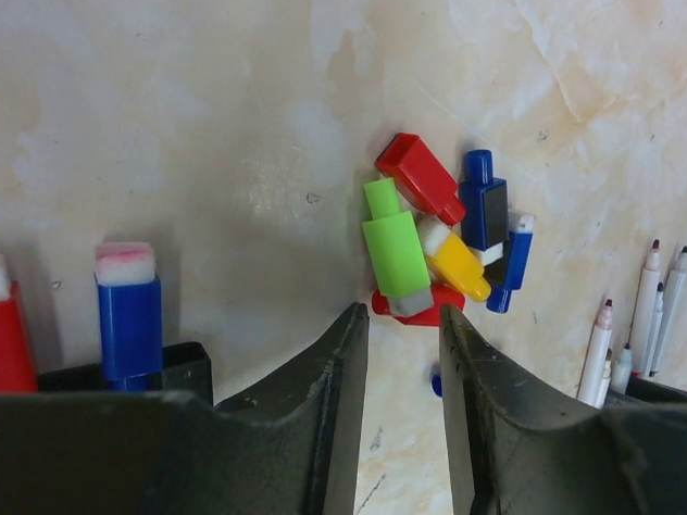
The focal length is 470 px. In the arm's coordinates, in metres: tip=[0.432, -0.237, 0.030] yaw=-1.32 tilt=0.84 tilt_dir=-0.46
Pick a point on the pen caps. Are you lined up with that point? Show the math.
Pen caps: at (395, 249)
Going straight down, the gripper lands at: (402, 315)
Error right in the image: about -0.004 m
Error up in the image: about 0.023 m
Image right, in the arm's axes = (cos(yaw), sin(yaw)) = (cos(-1.32), sin(-1.32)) = (0.248, -0.969)
Image up, in the arm's axes = (-sin(yaw), cos(yaw)) = (0.969, 0.248)
Move = error right * image right + error up * image up = -0.004 * (0.248, -0.969) + 0.023 * (0.969, 0.248) = (0.021, 0.010) m
New position = tip + move = (0.432, -0.237) + (0.021, 0.010) = (0.453, -0.227) m
Length of the move = sqrt(0.021^2 + 0.010^2) = 0.023 m
Lined up (within 0.02 m)? 0.023 >= 0.02, so no
